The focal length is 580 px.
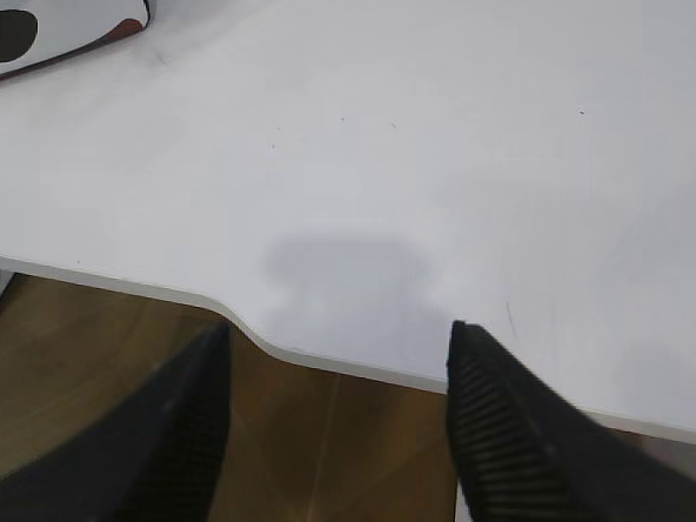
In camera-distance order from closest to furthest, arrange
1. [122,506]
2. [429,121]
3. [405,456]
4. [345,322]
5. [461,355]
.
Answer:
[122,506], [461,355], [345,322], [429,121], [405,456]

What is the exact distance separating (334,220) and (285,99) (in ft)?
0.416

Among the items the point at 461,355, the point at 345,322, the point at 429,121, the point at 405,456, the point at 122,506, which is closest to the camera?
the point at 122,506

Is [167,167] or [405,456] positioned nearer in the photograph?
[167,167]

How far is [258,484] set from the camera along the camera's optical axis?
1.072 m

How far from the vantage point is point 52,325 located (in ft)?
3.933

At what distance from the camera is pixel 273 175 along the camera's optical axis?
1.365ft

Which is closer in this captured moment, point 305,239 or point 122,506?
point 122,506

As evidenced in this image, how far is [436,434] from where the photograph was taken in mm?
1143

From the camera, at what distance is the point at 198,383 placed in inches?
3.76

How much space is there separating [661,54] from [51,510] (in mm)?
592

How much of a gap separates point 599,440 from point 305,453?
108.9 cm

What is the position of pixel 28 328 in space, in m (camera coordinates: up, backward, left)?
(-0.138, -1.191, 0.654)

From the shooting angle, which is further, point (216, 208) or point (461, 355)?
point (216, 208)

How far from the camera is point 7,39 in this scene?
1.400ft

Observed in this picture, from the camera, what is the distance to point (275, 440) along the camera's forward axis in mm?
1116

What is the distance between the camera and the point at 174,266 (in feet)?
1.212

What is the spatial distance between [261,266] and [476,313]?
0.140 m

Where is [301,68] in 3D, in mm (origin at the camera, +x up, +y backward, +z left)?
(162, -483, 39)

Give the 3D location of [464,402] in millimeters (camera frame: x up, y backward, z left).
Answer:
(-26, -109, -22)

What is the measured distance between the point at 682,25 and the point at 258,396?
92.9 cm

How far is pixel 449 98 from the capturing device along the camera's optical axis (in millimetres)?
473

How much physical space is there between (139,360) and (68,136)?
2.715 feet
